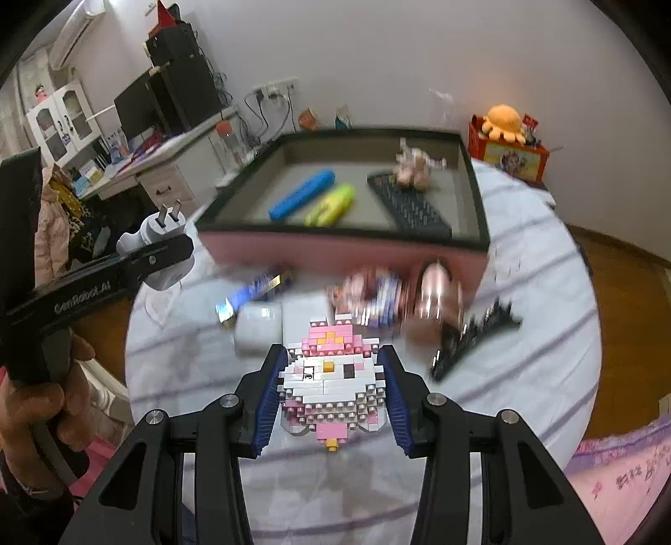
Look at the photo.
(1) How far back from the lens is the rose-gold cylinder at (433, 293), in mm?
Solution: 167mm.
(2) How far back from the lens is the white charger at (258, 326), in mm?
Solution: 201mm.
(3) How far back from the lens is the pink block toy at (369, 293), in mm?
Solution: 199mm.
(4) How far back from the lens is the blue case at (252, 291), in mm?
Solution: 229mm.
(5) How far back from the lens is the black hair clip at (474, 340), in mm?
Solution: 167mm.
(6) How far back from the lens is pixel (345, 387), in mm?
Solution: 92mm.
(7) Find the distance between pixel (405, 123) and the camera. Answer in mm.
Solution: 963mm.
